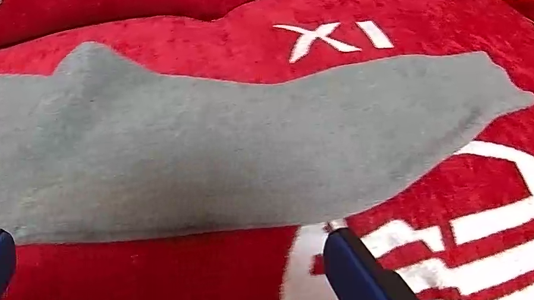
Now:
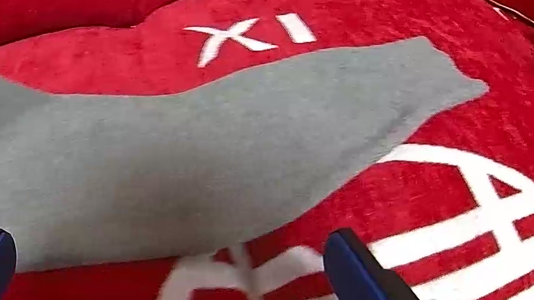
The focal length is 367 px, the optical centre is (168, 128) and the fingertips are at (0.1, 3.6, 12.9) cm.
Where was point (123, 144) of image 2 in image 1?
[235, 125]
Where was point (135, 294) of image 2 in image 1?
[254, 258]
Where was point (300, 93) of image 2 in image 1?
[388, 91]
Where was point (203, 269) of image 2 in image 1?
[321, 237]
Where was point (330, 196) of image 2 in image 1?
[419, 179]
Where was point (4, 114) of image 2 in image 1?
[117, 88]
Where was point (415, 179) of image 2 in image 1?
[483, 170]
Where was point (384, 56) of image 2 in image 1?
[453, 66]
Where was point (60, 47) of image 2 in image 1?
[153, 32]
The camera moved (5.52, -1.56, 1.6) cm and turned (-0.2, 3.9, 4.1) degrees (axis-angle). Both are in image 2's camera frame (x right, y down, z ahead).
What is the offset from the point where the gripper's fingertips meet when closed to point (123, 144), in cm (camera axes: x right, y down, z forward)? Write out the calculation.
Same point in image 1: (235, 125)
Lens distortion: small
With the camera's turn undone = (235, 125) rotated by (0.2, -3.9, -4.1) degrees = (209, 120)
Disparity in x = 209 − 123 = 86 px
Pixels from centre = 209 − 168 = 41 px
Depth = (focal length × move right − pixels from centre × move ahead) / disparity = (367 × 5.52 − 41 × 1.6) / 86 = (2025.84 − 65.6) / 86 = 1960.24 / 86 = 22.8 cm
Right of the camera = (x − centre x) × depth / focal length = (123 − 168) × 22.8 / 367 = -2.8 cm
Down from the camera = (y − centre y) × depth / focal length = (144 − 128) × 22.8 / 367 = 1.0 cm
From the fingertips = (right, down, depth) − fingertips = (-2.8, 1.0, 22.8) − (0.1, 3.6, 12.9) = (-2.9, -2.6, 9.9) cm
If I closed now, would that point be between the fingertips? no
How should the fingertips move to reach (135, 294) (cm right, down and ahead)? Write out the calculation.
Same point in image 1: (254, 258)
Lens distortion: too large to triangulate
Depth ≈ 15.3 cm
Right of the camera ≈ -1.5 cm
Down from the camera ≈ 7.5 cm
From the fingertips = (right, down, depth) − fingertips = (-1.5, 7.5, 15.3) − (0.1, 3.6, 12.9) = (-1.6, 3.9, 2.4) cm
If I closed now, would that point be between the fingertips? no
